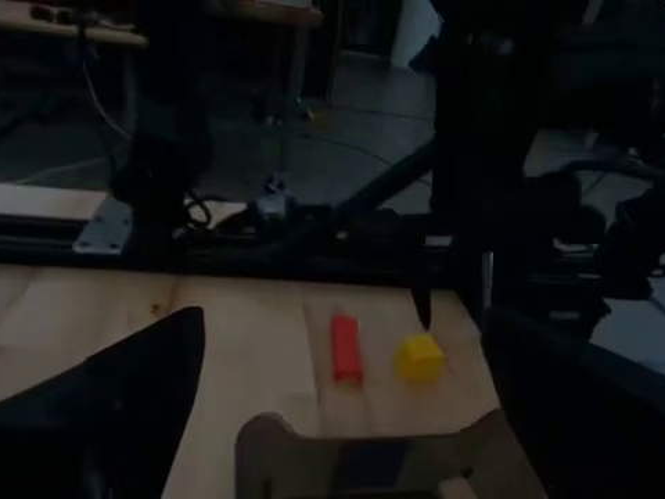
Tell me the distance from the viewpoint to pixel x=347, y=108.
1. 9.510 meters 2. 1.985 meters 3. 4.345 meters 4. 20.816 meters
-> 3.
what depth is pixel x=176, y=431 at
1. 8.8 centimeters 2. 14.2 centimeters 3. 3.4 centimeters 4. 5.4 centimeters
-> 1.
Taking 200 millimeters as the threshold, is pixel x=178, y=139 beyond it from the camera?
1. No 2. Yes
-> 2.
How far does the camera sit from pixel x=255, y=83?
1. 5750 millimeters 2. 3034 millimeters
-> 2.
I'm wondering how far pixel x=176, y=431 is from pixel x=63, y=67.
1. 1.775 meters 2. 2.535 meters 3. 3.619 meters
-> 3.
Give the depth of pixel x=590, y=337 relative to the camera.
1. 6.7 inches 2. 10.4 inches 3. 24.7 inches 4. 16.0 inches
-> 3.
